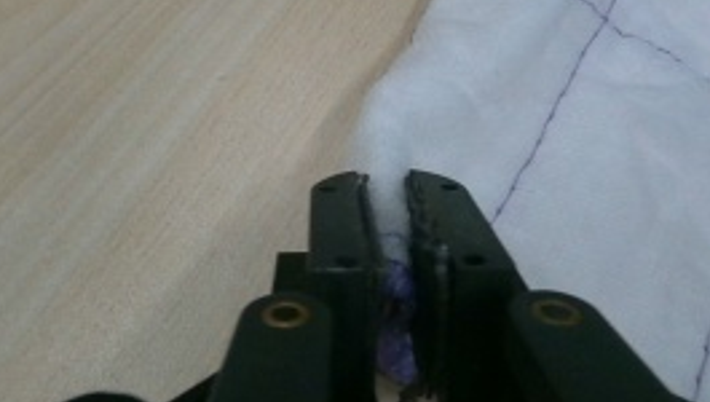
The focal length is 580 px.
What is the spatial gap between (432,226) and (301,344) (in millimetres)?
28

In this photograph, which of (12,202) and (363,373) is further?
(12,202)

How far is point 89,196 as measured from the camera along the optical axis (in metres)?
0.117

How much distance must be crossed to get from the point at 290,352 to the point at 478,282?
0.084 feet

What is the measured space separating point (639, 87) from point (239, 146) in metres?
0.095

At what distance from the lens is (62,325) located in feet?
0.353

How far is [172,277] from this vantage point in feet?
0.373

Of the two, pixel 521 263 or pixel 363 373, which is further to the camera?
pixel 521 263

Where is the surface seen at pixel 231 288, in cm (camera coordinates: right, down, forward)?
(-2.4, 1.7, 11.4)

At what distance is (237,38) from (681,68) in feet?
0.366

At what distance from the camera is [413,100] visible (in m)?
0.110

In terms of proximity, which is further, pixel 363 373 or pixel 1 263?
pixel 1 263

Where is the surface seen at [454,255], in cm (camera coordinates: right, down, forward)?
(1.3, 0.7, 7.6)

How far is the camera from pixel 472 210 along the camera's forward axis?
8.8 cm

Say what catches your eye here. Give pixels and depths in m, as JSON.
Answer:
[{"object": "cloth", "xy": [679, 60], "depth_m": 0.149}]

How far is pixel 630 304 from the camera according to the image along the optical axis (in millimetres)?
122

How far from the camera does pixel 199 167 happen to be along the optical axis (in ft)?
0.403

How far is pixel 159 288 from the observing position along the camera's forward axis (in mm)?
112
